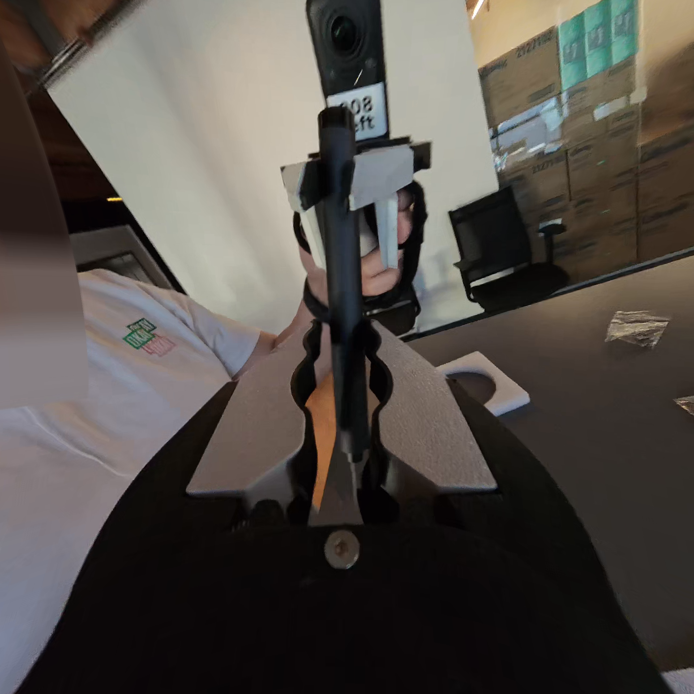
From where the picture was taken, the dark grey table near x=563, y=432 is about 0.285 metres away.
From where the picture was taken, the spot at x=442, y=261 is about 2.389 metres away.
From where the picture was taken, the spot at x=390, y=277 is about 0.225 metres away.
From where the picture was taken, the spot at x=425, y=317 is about 2.663 metres away.
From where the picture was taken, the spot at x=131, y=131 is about 2.212 metres away.
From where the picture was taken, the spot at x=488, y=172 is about 2.051 metres away.
